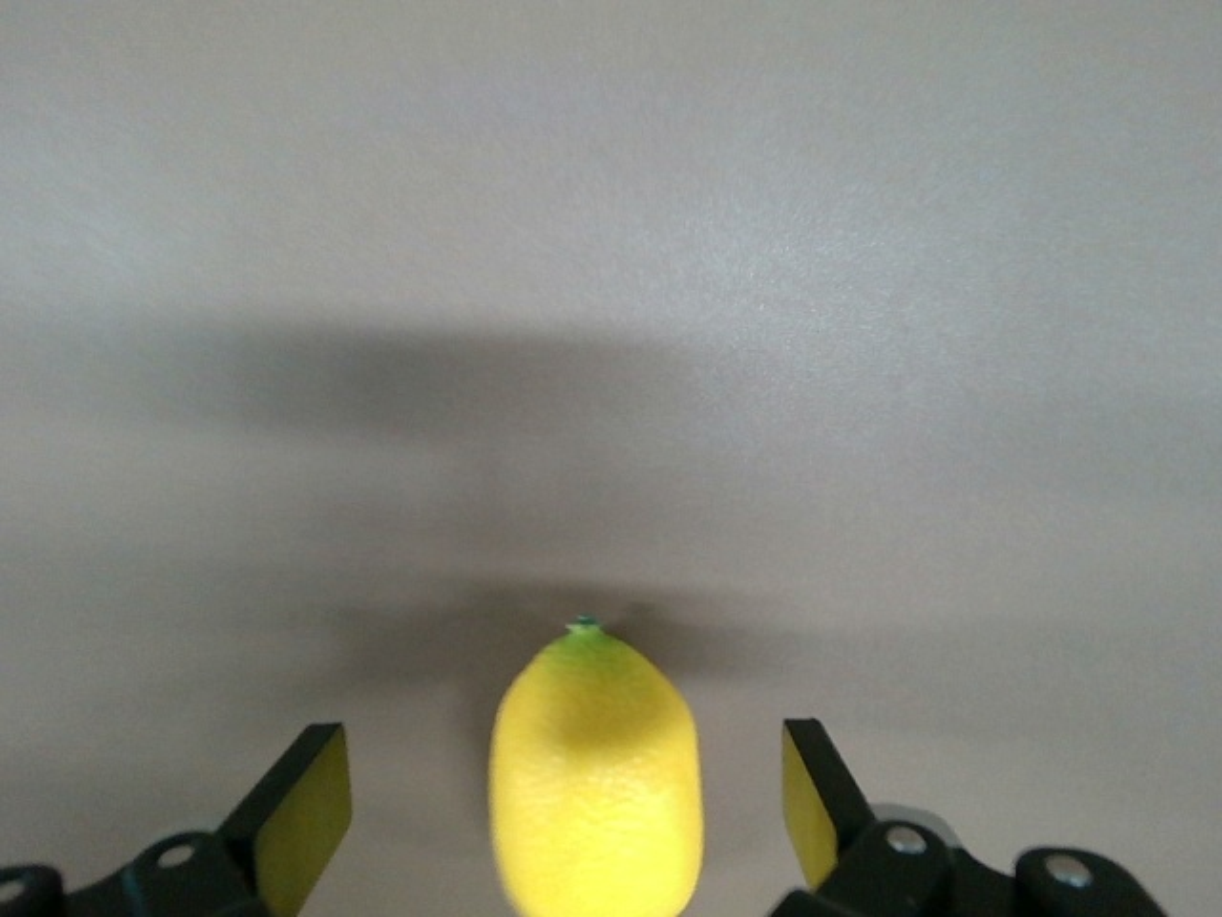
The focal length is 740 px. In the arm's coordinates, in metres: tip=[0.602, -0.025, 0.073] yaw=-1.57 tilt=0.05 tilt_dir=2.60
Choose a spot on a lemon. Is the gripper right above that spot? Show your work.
Lemon: pixel (594, 772)
Going straight down, the gripper lands at: (580, 645)
Error right in the image ≈ 0.005 m
Error up in the image ≈ -0.021 m
Image right, in the arm's axes = (cos(yaw), sin(yaw)) = (cos(-1.57), sin(-1.57)) = (0.001, -1.000)
Image up, in the arm's axes = (-sin(yaw), cos(yaw)) = (1.000, 0.001)
Move = error right * image right + error up * image up = 0.005 * (0.001, -1.000) + (-0.021) * (1.000, 0.001) = (-0.021, -0.005) m
Goal = tip + move = (0.602, -0.025) + (-0.021, -0.005) = (0.581, -0.030) m
Length of the move = sqrt((-0.021)^2 + (-0.005)^2) = 0.022 m
Lined up (within 0.02 m)? 0.022 >= 0.02, so no
